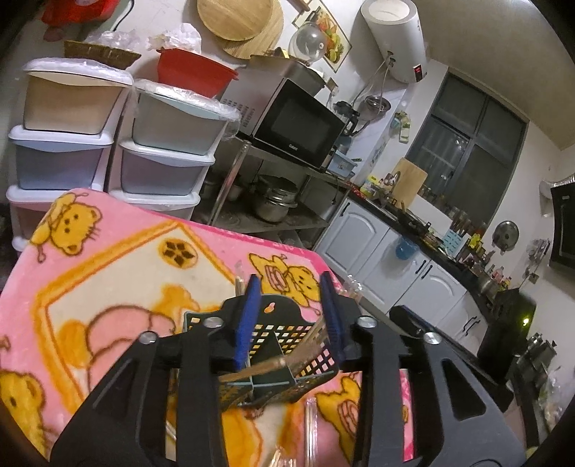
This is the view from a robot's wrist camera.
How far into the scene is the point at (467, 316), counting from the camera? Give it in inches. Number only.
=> 38.9
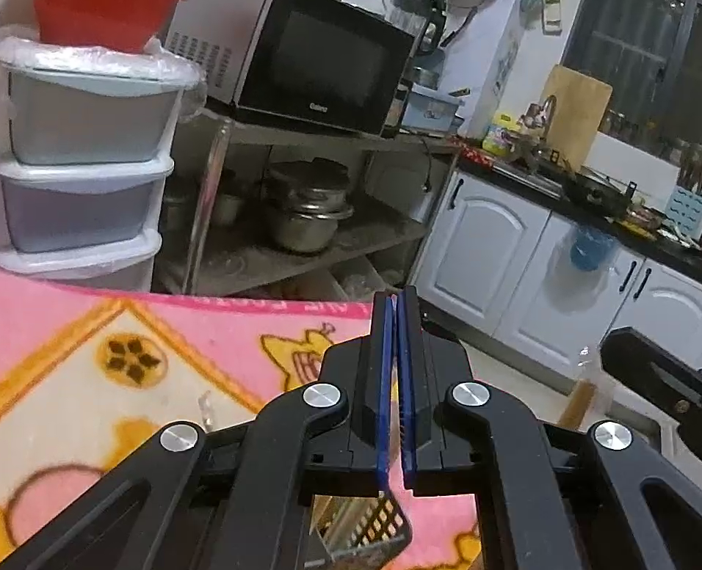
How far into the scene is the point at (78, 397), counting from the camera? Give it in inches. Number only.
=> 16.2
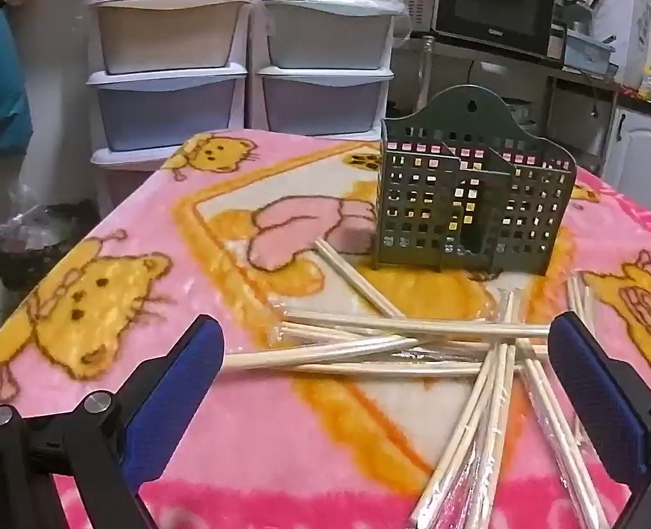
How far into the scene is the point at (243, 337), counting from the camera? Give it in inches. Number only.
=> 10.6
